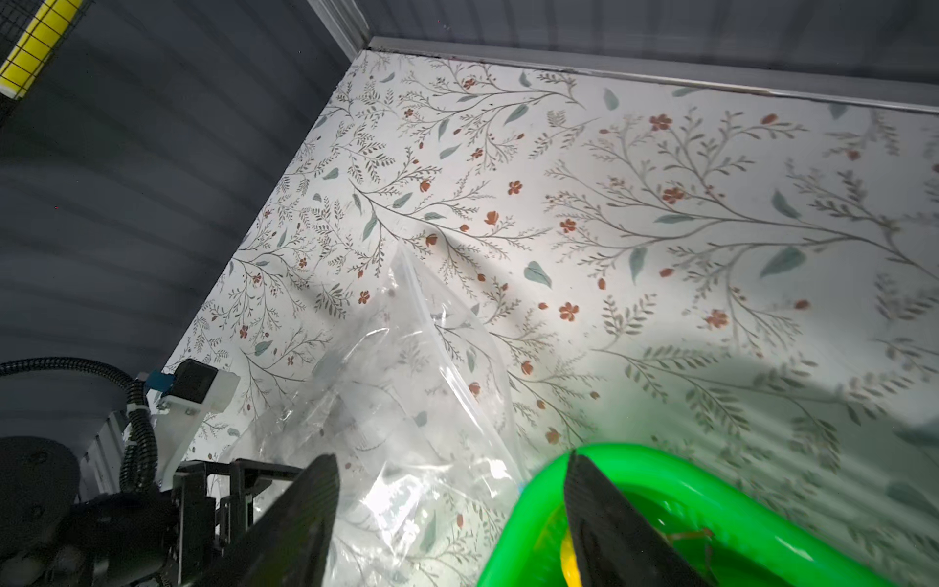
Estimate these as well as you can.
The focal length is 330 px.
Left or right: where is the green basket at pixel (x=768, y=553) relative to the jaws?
right
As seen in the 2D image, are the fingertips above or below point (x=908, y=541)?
above
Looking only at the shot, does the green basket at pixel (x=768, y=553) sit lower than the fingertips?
yes
